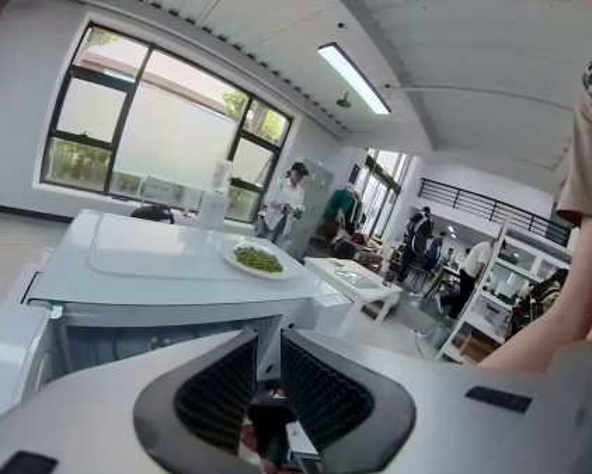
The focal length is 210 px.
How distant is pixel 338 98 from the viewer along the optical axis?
3028 millimetres

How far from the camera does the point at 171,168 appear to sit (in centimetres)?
275.3

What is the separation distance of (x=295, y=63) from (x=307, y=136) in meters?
1.494

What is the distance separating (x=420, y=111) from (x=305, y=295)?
119.17 inches

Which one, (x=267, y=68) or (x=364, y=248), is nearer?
(x=267, y=68)

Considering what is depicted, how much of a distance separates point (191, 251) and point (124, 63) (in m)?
3.323

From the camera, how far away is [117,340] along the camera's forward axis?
0.298m

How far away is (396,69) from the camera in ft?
5.598

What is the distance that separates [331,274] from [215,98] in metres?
3.057

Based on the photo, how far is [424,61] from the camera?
157.7cm

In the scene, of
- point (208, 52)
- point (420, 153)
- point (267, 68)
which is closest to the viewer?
point (208, 52)

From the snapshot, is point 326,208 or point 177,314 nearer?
point 177,314

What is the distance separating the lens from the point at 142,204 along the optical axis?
2.267m

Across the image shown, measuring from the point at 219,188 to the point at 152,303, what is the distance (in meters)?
2.795

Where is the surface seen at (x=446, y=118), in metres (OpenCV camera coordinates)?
(2.069, -1.550, 2.373)

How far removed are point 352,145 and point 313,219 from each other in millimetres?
1763

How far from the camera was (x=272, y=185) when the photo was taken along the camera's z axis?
12.942ft

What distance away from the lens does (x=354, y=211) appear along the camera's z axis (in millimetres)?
4921

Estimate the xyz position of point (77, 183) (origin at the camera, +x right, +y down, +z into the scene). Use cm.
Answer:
(-285.4, -70.3, 190.9)

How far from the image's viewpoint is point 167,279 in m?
0.224

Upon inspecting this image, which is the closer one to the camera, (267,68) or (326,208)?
(267,68)

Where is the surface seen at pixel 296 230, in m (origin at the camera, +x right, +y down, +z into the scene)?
(0.015, -0.118, 4.030)

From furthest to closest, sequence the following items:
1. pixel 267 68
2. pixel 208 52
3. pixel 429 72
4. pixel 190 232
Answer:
1. pixel 267 68
2. pixel 208 52
3. pixel 429 72
4. pixel 190 232
